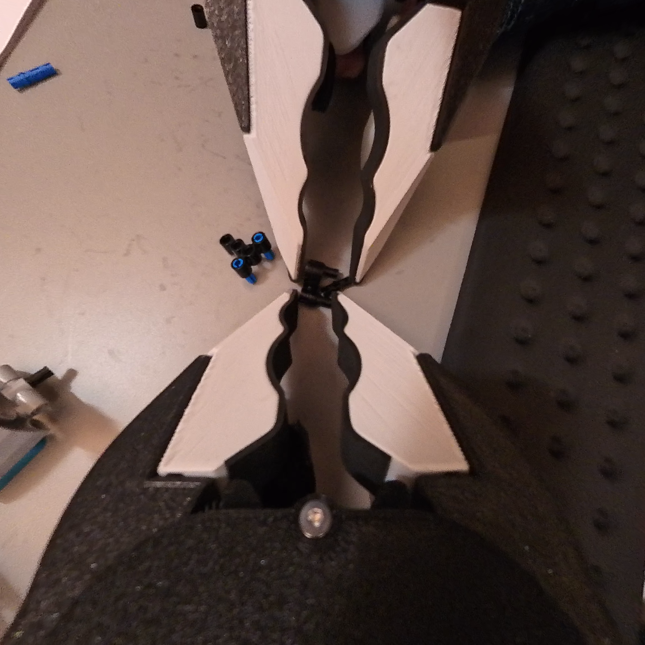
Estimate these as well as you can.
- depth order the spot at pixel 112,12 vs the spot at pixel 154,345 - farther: The spot at pixel 112,12
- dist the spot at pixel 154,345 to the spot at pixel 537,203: 8.1 inches
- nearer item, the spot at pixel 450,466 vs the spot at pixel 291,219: The spot at pixel 450,466
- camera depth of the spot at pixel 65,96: 6.6 inches
